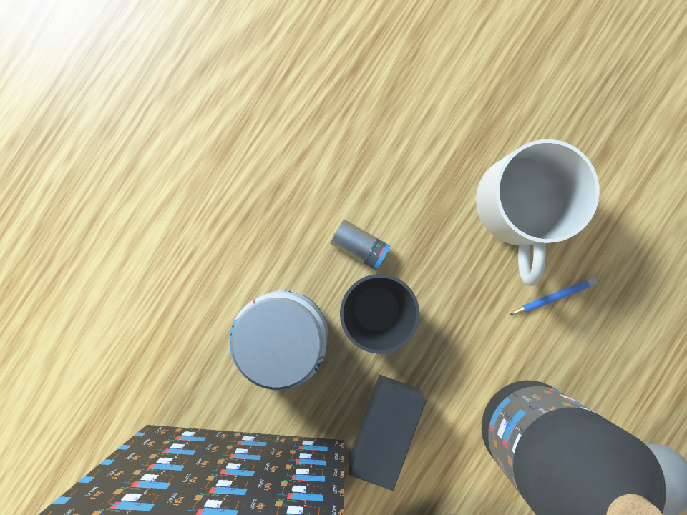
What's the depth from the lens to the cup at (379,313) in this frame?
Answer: 82.4 cm
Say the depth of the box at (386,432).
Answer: 75.9 cm
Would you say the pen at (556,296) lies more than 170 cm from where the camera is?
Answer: no
